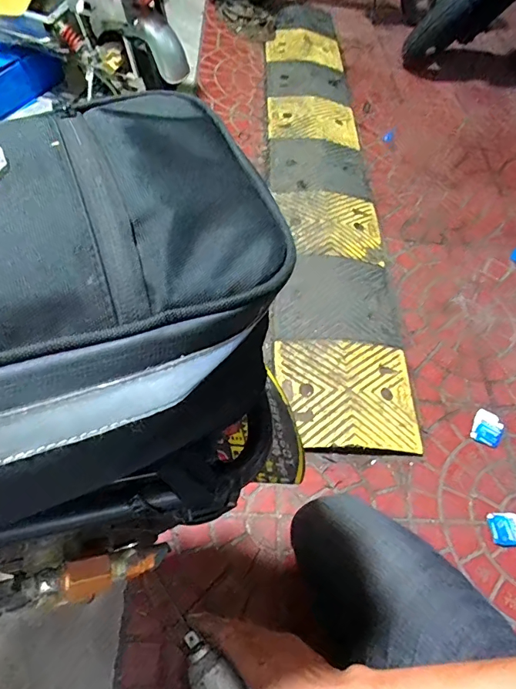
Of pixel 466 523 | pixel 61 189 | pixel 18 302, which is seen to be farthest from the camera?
pixel 466 523

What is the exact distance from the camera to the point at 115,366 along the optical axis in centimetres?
15.6

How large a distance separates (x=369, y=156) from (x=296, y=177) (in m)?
0.32

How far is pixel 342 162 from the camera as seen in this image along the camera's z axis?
1370mm

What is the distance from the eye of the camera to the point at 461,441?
928 mm

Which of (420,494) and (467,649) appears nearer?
(467,649)

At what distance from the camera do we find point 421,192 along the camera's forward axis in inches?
54.23

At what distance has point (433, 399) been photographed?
0.98 m

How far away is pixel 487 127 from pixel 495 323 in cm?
78.3

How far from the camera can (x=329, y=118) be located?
1.45 meters

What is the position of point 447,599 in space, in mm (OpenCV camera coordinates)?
(212, 284, 487)

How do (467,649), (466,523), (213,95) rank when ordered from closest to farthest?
(467,649) → (466,523) → (213,95)

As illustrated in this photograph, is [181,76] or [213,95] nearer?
[181,76]

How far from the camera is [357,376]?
0.94m

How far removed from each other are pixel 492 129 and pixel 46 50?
1.43 meters

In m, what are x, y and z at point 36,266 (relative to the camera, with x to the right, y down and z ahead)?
(-0.077, -0.027, 0.152)

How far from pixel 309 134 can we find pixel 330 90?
18.27 inches

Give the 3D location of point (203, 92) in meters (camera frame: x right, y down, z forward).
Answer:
(-0.184, -0.851, 1.490)

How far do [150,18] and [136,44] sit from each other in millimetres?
88

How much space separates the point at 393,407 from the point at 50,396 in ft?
2.82

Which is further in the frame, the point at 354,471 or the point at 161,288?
the point at 354,471

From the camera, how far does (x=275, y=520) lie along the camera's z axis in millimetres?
791

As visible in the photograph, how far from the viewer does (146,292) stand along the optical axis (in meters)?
0.16
